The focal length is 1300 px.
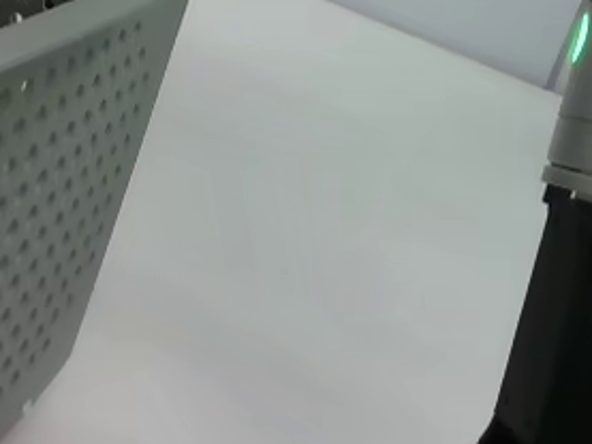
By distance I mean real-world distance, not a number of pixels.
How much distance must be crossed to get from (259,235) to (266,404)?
11.9 cm

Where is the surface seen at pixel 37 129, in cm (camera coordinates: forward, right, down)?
(29.5, -5.8, -2.1)

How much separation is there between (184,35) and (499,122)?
0.20 m

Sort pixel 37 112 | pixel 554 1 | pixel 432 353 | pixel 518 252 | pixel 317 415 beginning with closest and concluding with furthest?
1. pixel 37 112
2. pixel 317 415
3. pixel 432 353
4. pixel 518 252
5. pixel 554 1

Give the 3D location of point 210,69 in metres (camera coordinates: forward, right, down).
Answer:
(0.706, -0.047, -0.083)

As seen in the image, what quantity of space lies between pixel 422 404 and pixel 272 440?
0.07m

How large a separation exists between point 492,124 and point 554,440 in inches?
20.99

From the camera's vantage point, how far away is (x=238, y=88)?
0.69 m

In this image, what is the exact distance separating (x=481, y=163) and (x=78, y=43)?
0.46 m

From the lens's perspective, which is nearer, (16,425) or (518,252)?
(16,425)

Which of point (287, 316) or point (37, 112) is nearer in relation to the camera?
point (37, 112)

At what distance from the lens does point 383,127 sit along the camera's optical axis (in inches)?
28.11

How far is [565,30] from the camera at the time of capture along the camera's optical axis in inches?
33.01

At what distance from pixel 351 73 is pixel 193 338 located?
1.091 feet

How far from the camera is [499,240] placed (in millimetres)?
632

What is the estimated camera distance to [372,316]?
0.53 meters

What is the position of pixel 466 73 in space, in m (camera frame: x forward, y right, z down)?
(0.841, 0.111, -0.097)

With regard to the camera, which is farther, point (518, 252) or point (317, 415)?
point (518, 252)

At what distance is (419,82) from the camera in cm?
79.9

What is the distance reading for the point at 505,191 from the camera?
27.10 inches

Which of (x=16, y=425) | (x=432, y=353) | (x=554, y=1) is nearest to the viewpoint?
(x=16, y=425)

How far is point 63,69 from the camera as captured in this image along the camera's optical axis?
295mm

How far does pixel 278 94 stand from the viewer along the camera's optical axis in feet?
2.32
